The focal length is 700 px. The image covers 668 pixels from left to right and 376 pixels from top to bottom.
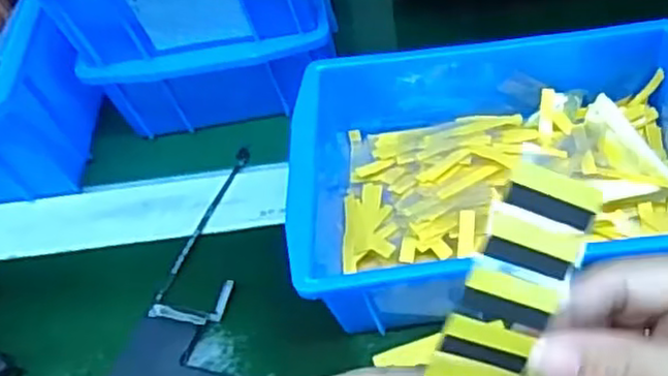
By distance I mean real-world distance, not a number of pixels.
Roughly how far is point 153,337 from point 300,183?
10.8cm

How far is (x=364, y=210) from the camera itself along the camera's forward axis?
0.369m

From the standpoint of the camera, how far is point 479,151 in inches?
14.25

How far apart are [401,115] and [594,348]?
234mm

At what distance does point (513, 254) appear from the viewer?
0.206 metres

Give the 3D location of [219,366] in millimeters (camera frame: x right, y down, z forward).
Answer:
(-50, 84, 360)

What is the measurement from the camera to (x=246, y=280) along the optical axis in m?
0.383

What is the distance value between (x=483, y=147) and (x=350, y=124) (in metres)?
0.084

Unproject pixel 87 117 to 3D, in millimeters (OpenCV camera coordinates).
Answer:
(-136, -42, 458)

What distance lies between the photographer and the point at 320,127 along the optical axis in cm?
35.6

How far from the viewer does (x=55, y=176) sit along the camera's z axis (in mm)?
431

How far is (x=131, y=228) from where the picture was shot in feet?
1.388

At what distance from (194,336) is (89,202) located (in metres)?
0.117

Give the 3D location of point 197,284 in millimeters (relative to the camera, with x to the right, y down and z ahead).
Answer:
(-64, 48, 386)

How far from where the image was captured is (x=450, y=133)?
14.92 inches

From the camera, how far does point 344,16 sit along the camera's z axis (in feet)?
1.939
